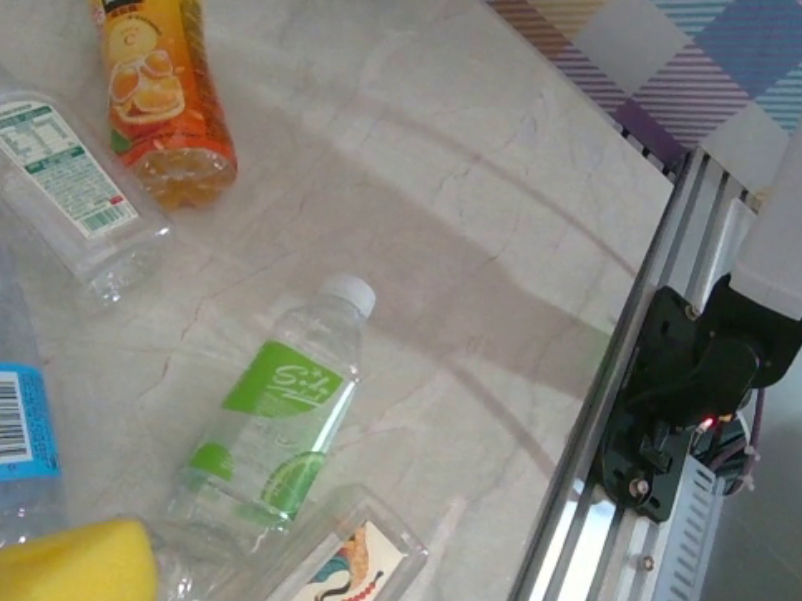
A horizontal scan of the image sees the white-capped plastic bottle seen at 20,138 before the white ribbed cap seen at 344,288. At which edge, left or right, does the scan finish?
right
Someone faces the lens and wants the white ribbed cap seen at 344,288. Starting from the orange bottle seen at 168,115, which way should they reach, their left or right?
left
If a scanner swept across the photo starting from its right edge, which would it reach first, the orange bottle seen at 168,115 or the white-capped plastic bottle seen at 20,138?
the orange bottle
Reading the image line by line, starting at the top like a page of text, which of the orange bottle seen at 168,115 or the white ribbed cap seen at 344,288 comes earlier?
the orange bottle
